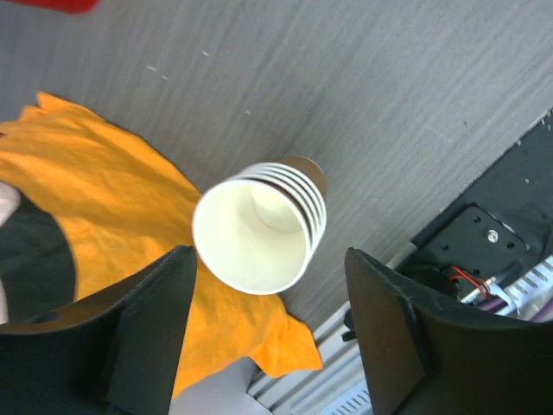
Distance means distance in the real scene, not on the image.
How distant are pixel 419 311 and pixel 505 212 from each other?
1.005 ft

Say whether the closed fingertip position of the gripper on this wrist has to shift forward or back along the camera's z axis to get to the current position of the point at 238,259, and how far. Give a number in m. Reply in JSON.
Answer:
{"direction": "forward", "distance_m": 0.107}

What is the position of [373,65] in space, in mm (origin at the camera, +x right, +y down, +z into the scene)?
(88, -131, 307)

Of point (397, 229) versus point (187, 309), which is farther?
point (397, 229)

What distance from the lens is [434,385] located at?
2.61 inches

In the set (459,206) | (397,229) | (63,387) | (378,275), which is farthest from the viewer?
(397,229)

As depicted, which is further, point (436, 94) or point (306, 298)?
point (306, 298)

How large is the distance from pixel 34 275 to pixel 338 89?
297 mm

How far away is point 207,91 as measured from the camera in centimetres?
36.0

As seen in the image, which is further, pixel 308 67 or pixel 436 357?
pixel 308 67

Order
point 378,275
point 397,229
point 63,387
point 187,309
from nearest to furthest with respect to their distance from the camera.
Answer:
point 63,387 < point 378,275 < point 187,309 < point 397,229

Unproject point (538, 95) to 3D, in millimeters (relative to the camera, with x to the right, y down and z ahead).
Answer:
(218, -95, 280)

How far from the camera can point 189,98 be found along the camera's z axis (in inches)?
14.55

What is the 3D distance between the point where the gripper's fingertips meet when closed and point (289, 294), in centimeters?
29.2

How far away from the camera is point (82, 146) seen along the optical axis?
1.149ft

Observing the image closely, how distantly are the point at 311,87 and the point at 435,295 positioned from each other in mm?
279

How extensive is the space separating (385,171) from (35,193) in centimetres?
32.0

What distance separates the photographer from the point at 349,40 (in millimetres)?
305

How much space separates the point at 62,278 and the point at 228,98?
0.744ft

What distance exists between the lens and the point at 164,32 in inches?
13.79

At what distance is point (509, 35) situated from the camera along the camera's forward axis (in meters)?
0.271

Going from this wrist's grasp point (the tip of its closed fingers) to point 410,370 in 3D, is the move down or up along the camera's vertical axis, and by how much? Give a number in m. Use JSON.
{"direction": "down", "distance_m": 0.018}

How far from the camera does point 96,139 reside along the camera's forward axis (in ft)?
1.208

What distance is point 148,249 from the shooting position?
0.969 feet

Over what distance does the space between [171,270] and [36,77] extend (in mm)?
445

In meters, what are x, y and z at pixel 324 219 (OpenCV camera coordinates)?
(0.039, 0.008, 0.278)

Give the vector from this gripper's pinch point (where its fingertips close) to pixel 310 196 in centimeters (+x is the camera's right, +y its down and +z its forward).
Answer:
(2.8, -2.7, 10.2)
